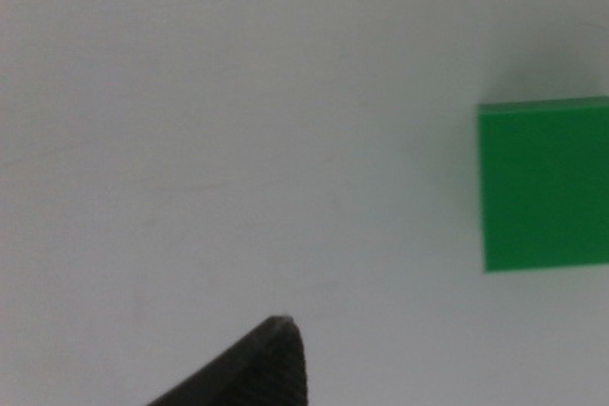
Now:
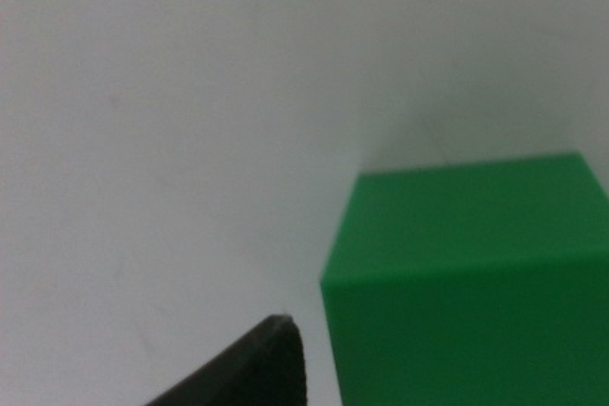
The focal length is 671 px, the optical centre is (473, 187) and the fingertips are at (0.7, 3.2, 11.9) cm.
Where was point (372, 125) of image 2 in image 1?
[486, 76]
